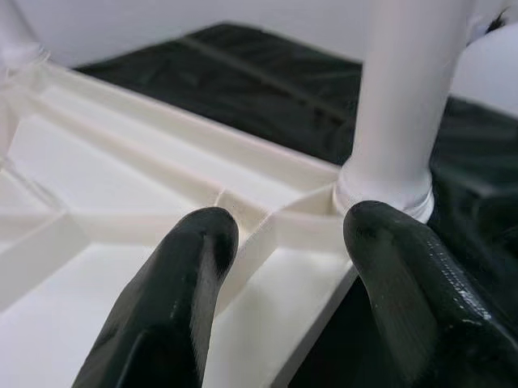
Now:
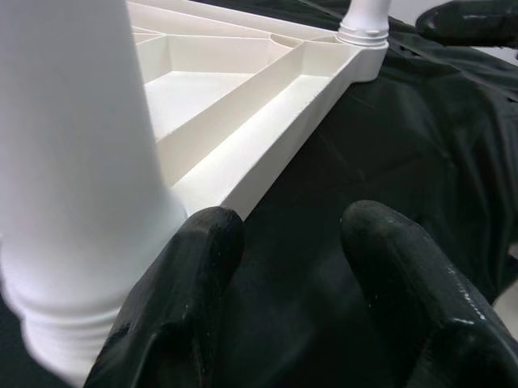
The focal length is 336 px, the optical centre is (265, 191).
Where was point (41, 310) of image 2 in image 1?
out of view
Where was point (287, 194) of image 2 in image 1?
out of view
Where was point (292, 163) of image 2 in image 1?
out of view
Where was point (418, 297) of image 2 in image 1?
on the gripper
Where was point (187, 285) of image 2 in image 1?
on the gripper
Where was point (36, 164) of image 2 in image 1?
out of view
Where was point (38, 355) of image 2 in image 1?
out of view
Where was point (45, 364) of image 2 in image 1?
out of view
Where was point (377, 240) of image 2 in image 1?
on the gripper
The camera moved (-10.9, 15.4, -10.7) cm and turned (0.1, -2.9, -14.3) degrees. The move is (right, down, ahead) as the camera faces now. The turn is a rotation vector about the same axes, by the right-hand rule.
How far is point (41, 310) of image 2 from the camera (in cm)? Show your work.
Same point in image 1: out of view, so can't triangulate
Depth by eye ≈ 8.3 cm
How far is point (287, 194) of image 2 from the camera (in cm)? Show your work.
Same point in image 1: out of view, so can't triangulate
Depth by eye ≈ 17.8 cm
